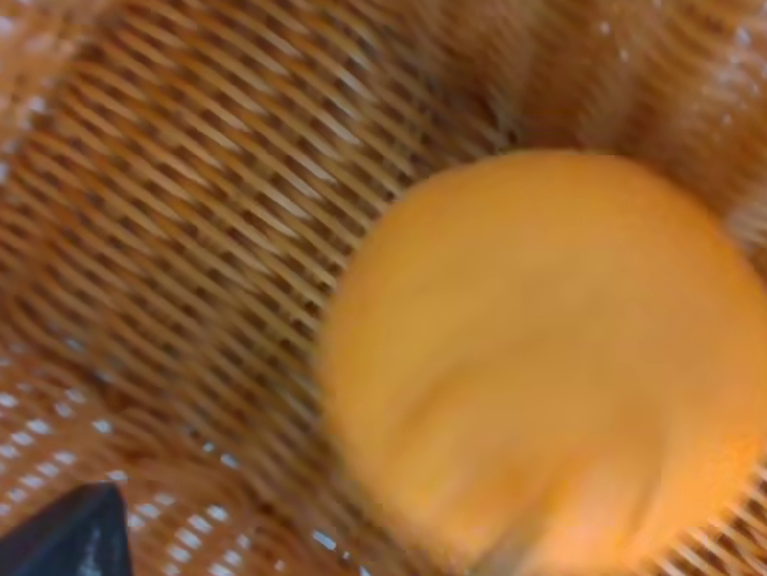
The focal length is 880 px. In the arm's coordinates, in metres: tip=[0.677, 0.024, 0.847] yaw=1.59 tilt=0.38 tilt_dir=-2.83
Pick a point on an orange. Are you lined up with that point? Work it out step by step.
Orange: pixel (553, 353)
Spot straight below the gripper: (475, 420)
Offset right in the image ≈ 0.016 m
Offset up in the image ≈ 0.023 m
Image right, in the arm's axes = (cos(yaw), sin(yaw)) = (cos(1.59), sin(1.59)) = (-0.019, 1.000)
Image up, in the arm's axes = (-sin(yaw), cos(yaw)) = (-1.000, -0.019)
Move = offset right * image right + offset up * image up = 0.016 * (-0.019, 1.000) + 0.023 * (-1.000, -0.019) = (-0.023, 0.016) m
Target = tip + move = (0.677, 0.024) + (-0.023, 0.016) = (0.654, 0.040) m
Length of the move = sqrt((-0.023)^2 + 0.016^2) = 0.028 m
Lined up (within 0.02 m)? 0.028 >= 0.02, so no
